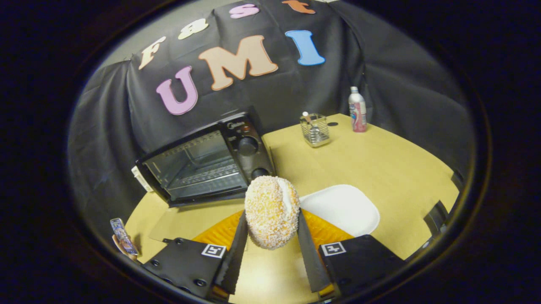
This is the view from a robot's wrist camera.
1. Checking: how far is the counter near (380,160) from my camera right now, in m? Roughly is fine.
0.29 meters.
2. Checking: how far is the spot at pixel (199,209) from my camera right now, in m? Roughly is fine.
0.29 meters.
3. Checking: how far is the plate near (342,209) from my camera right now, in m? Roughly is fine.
0.21 meters.
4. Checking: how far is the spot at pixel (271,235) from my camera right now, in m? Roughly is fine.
0.10 meters.
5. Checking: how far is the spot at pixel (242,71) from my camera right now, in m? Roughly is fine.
0.55 meters.
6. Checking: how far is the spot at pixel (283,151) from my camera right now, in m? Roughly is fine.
0.47 meters.
